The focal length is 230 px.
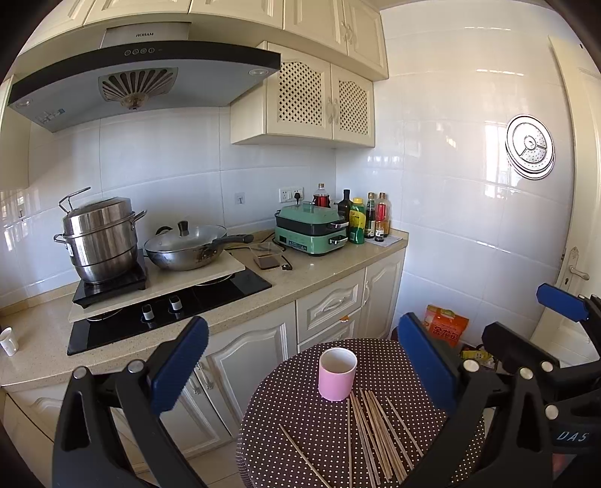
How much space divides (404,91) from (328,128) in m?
0.546

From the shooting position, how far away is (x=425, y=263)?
1193 mm

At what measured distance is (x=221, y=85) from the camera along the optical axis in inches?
26.18

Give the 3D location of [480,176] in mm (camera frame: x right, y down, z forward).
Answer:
(866, -360, 834)

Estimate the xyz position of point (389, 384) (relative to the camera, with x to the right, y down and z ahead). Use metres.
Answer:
(0.218, 0.338, 0.483)

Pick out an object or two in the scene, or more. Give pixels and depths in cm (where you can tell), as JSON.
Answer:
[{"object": "pink cup", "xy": [337, 374], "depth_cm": 41.8}, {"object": "door", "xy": [574, 226]}, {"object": "brown polka-dot cloth", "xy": [292, 424], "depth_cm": 39.2}, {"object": "orange bag", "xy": [445, 324], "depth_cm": 108.6}]

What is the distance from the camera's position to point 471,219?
0.929 m

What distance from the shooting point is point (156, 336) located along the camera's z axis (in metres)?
0.518

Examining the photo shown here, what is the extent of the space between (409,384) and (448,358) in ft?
1.758

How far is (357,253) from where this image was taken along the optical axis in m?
1.081

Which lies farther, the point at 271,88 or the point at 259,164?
the point at 259,164

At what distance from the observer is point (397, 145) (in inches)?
44.79

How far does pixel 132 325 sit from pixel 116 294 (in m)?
0.108

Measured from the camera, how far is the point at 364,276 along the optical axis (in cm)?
103.9

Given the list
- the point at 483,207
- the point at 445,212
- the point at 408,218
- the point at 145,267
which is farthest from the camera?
the point at 408,218

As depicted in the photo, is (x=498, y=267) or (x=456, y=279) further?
(x=456, y=279)

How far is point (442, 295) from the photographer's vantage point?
44.99 inches

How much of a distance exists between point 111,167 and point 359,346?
119.6 cm
